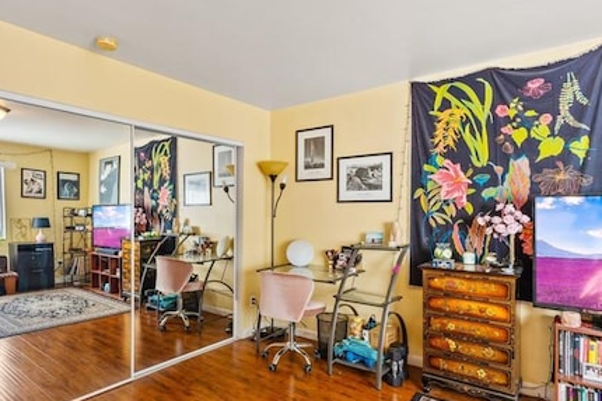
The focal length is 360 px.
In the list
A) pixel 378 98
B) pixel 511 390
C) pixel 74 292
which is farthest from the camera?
pixel 378 98

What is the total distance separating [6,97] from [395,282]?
3.19 m

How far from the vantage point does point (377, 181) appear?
3.58m

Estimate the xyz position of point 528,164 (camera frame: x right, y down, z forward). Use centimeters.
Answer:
(171, -27, 286)

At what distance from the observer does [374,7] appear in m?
2.20

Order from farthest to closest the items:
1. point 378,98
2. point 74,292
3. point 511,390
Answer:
point 378,98 > point 74,292 > point 511,390

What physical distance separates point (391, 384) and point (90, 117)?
3.18 meters

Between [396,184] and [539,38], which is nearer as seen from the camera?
[539,38]

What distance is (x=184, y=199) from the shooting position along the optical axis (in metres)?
3.59

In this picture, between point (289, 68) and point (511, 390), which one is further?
point (289, 68)

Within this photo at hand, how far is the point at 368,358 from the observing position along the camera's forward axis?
10.2 feet

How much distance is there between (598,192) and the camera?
2641mm

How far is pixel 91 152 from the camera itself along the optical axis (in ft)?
9.41

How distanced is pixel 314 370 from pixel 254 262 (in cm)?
141

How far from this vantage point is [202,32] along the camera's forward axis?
241cm

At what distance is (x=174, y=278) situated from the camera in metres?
3.48

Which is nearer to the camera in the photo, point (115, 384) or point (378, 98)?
point (115, 384)

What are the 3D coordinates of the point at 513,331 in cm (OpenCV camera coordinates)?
(145, 91, 256)

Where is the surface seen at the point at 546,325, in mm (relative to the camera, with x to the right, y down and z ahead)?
(1822, 942, 2796)

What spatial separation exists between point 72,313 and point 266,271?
184cm

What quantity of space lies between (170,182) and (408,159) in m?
2.25

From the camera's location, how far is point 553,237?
100 inches

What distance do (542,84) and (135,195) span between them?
3325 millimetres
